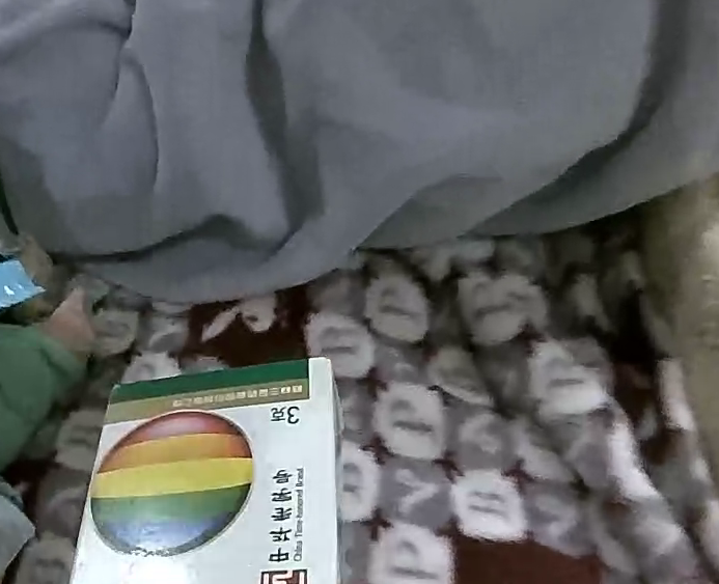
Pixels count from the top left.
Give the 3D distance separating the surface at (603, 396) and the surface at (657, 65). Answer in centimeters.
11.7 centimeters
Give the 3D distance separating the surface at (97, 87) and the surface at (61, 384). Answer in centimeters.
12.1 centimeters
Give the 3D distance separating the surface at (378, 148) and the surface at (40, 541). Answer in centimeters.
17.6 centimeters
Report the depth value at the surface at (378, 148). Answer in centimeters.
20.5 centimeters
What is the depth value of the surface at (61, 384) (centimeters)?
22.6 centimeters
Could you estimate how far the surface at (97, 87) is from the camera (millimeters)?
234 millimeters
